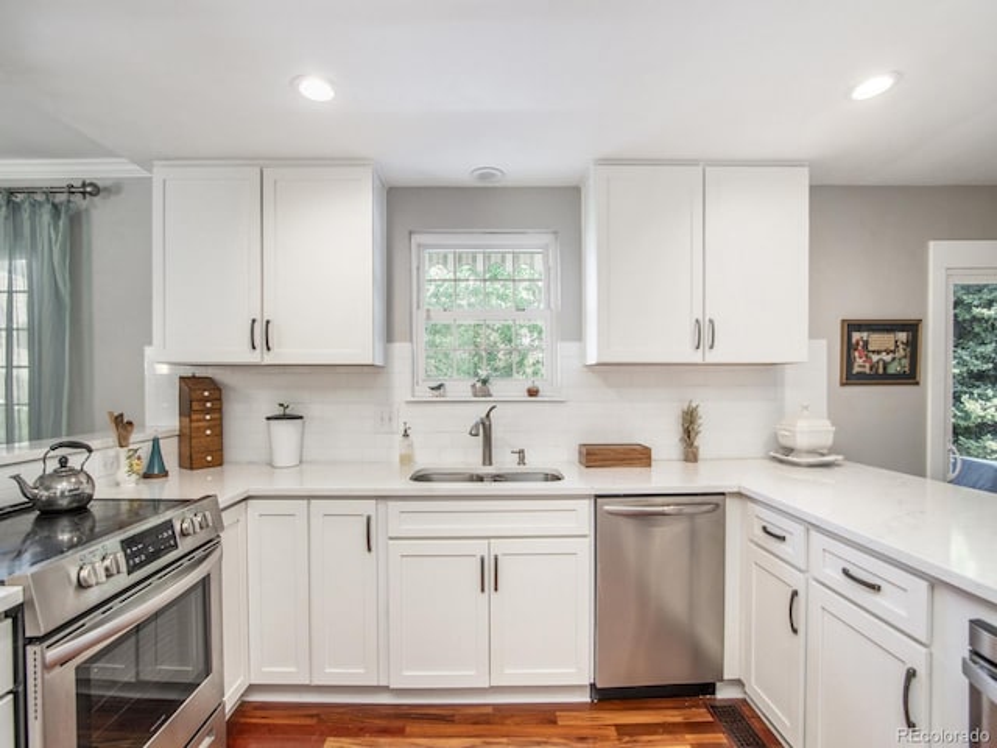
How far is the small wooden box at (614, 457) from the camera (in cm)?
243.0
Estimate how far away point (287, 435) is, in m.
2.453
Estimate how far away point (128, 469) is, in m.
2.079
